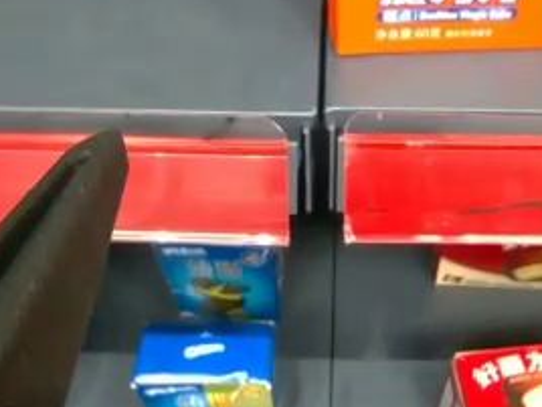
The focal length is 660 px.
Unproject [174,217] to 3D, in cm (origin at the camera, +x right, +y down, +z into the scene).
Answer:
(-3.6, 0.5, 25.4)

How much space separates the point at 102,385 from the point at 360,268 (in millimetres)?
273

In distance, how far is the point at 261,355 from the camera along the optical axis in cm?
50.5

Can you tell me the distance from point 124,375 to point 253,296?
13.7cm

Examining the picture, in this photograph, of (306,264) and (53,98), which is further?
(306,264)

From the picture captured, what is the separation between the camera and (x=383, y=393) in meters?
0.619

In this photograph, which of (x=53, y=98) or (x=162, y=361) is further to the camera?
(x=162, y=361)

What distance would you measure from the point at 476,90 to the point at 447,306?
460 millimetres

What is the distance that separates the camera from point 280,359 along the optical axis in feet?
2.125

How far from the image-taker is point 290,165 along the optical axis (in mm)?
238

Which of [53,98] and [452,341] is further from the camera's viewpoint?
[452,341]

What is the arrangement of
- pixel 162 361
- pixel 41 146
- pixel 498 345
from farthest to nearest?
pixel 498 345, pixel 162 361, pixel 41 146

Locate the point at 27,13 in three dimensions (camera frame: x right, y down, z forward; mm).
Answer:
(-100, -79, 282)

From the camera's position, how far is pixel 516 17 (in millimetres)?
236

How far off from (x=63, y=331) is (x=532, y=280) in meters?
0.642

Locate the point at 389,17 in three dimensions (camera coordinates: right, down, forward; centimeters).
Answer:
(4.4, -6.9, 23.8)

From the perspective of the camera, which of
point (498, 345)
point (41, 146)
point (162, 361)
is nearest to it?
point (41, 146)

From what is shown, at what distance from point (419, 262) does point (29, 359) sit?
0.632 meters

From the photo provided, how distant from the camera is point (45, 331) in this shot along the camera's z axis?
9.2cm

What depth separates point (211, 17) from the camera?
0.273m

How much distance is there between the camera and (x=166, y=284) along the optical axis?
67.8cm

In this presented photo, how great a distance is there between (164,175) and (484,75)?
124 mm

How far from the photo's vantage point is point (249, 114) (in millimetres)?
238
